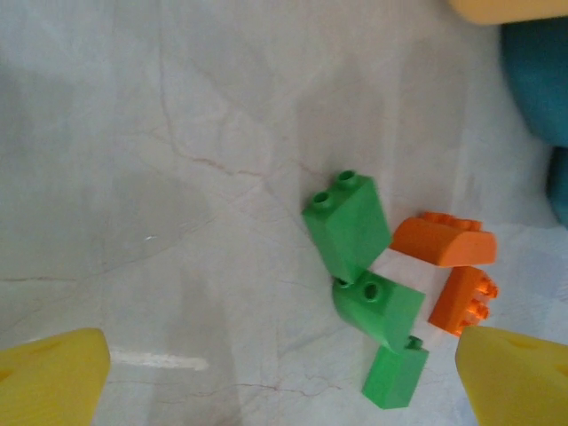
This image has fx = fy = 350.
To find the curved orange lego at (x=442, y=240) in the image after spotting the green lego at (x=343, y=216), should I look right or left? right
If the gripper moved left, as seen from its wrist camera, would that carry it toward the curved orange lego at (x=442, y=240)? no
